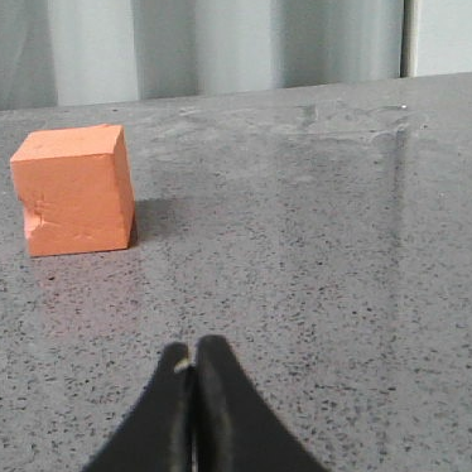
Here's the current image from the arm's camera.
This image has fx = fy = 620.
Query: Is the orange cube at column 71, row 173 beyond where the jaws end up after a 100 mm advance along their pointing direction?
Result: Yep.
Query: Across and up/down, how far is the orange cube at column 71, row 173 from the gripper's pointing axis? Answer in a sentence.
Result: Go 73 mm left and 30 mm down.
